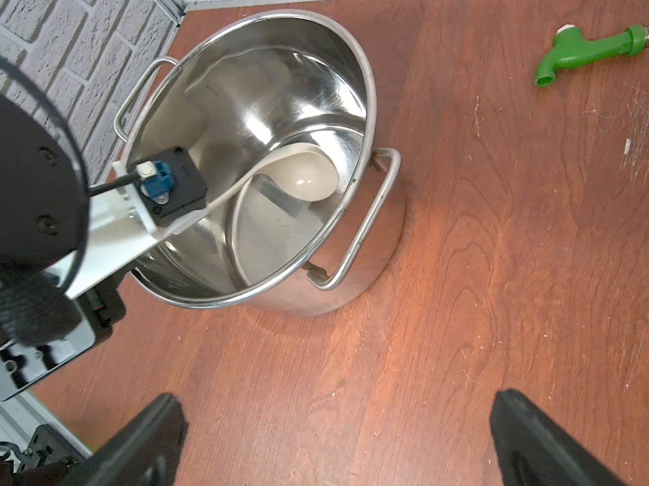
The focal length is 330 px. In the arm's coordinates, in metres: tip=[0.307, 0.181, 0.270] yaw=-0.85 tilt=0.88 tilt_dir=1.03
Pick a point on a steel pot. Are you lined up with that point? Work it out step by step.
Steel pot: at (275, 84)
Going straight down, the gripper lands at: (435, 375)
Gap right in the image: about -0.151 m
Gap up in the image: about 0.302 m
Image right, in the arm's axes = (cos(yaw), sin(yaw)) = (cos(-0.85), sin(-0.85)) = (0.660, -0.751)
Image up, in the arm's axes = (-sin(yaw), cos(yaw)) = (0.751, 0.660)
Move = gap right * image right + gap up * image up = -0.151 * (0.660, -0.751) + 0.302 * (0.751, 0.660) = (0.127, 0.313) m
Goal = tip + move = (0.307, 0.181) + (0.127, 0.313) = (0.434, 0.494) m
Distance to move = sqrt(0.127^2 + 0.313^2) = 0.338 m
Lined up (within 0.02 m)? 0.338 >= 0.02, so no
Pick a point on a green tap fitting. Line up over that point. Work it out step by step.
Green tap fitting: at (575, 51)
Going straight down, the gripper lands at: (435, 375)
Gap right in the image: about 0.178 m
Gap up in the image: about 0.306 m
Image right, in the arm's axes = (cos(yaw), sin(yaw)) = (cos(-0.85), sin(-0.85)) = (0.660, -0.751)
Image up, in the arm's axes = (-sin(yaw), cos(yaw)) = (0.751, 0.660)
Move = gap right * image right + gap up * image up = 0.178 * (0.660, -0.751) + 0.306 * (0.751, 0.660) = (0.347, 0.068) m
Goal = tip + move = (0.307, 0.181) + (0.347, 0.068) = (0.654, 0.249) m
Distance to move = sqrt(0.347^2 + 0.068^2) = 0.354 m
Lined up already (within 0.02 m)? 0.354 >= 0.02, so no
